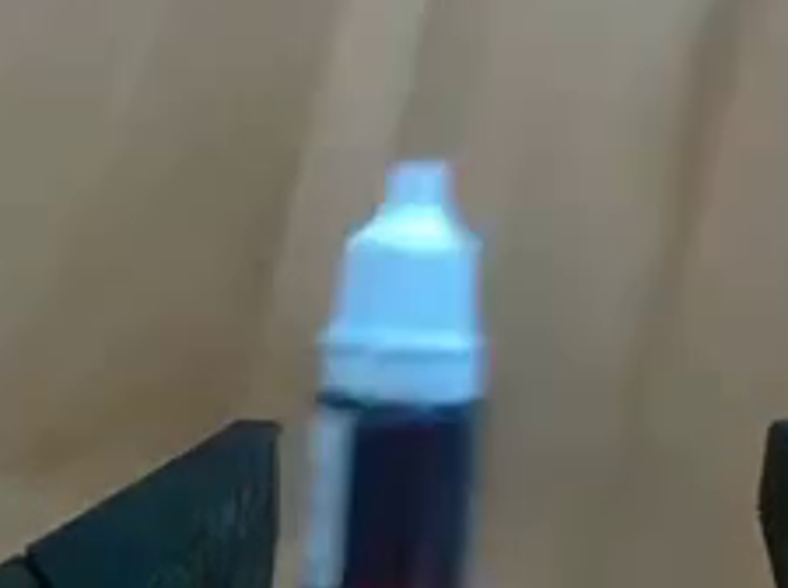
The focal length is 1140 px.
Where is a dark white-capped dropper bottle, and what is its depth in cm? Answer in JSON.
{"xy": [404, 348], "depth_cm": 12.4}
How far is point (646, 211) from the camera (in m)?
0.14
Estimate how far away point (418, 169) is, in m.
0.14
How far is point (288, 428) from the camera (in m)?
0.14
